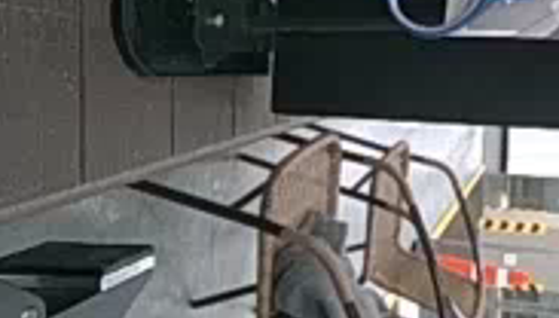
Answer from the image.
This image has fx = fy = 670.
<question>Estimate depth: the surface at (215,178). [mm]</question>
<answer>I'd estimate 2573 millimetres.</answer>
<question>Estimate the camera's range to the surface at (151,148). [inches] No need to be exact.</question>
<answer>Looks like 25 inches.</answer>
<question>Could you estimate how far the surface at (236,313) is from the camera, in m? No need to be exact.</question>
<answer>Maybe 2.79 metres.</answer>
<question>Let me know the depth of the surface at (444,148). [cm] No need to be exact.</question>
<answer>Estimated at 429 centimetres.</answer>
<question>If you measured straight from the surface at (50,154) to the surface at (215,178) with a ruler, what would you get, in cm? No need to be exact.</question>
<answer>Looks like 204 centimetres.</answer>
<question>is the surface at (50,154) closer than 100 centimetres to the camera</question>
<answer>Yes.</answer>
